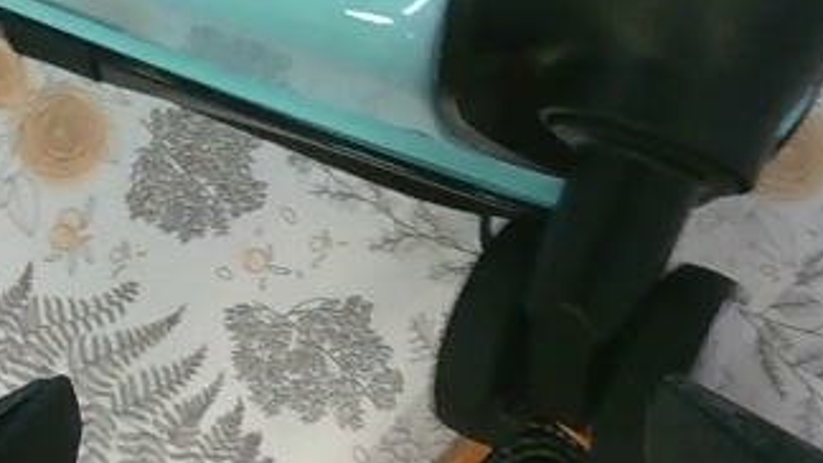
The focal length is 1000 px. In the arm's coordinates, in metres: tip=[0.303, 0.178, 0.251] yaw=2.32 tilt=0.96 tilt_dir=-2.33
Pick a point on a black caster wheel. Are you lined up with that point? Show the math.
Black caster wheel: pixel (481, 377)
Where the gripper would land if it went straight down: (420, 371)
Offset right in the image ≈ 0.020 m
Offset up in the image ≈ 0.002 m
Image right, in the arm's axes = (cos(yaw), sin(yaw)) = (cos(2.32), sin(2.32)) = (-0.681, 0.732)
Image up, in the arm's axes = (-sin(yaw), cos(yaw)) = (-0.732, -0.681)
Move = offset right * image right + offset up * image up = 0.020 * (-0.681, 0.732) + 0.002 * (-0.732, -0.681) = (-0.015, 0.013) m
Goal = tip + move = (0.303, 0.178) + (-0.015, 0.013) = (0.288, 0.191) m
Distance to move = sqrt((-0.015)^2 + 0.013^2) = 0.01985 m
Lined up (within 0.02 m)? 0.01985 < 0.02, so yes
